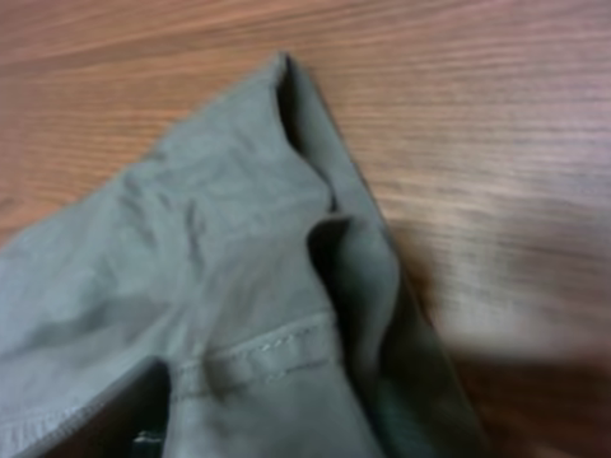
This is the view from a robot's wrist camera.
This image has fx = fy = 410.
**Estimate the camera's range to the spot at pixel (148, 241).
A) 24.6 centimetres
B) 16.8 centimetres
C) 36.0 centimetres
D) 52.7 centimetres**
B)

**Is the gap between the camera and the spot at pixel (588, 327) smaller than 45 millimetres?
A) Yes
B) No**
B)

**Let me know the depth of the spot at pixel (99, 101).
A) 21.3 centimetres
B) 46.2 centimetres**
A)

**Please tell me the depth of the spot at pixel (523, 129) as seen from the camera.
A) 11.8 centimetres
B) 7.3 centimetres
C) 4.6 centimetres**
A)

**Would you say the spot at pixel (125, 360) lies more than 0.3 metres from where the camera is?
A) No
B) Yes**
A)

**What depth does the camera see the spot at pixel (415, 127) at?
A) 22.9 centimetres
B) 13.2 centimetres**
B)

